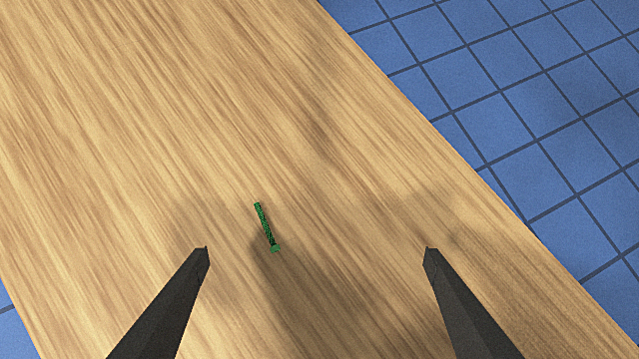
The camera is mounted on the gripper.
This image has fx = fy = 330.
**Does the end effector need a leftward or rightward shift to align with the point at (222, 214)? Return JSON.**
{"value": "left"}

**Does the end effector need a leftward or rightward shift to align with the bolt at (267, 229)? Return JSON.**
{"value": "left"}

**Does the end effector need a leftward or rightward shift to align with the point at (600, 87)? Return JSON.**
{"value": "right"}

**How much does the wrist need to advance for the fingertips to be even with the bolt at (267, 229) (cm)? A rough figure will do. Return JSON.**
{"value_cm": 3}

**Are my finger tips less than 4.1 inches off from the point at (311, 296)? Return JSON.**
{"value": true}

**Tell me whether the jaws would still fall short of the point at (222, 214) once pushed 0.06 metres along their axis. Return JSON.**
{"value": false}

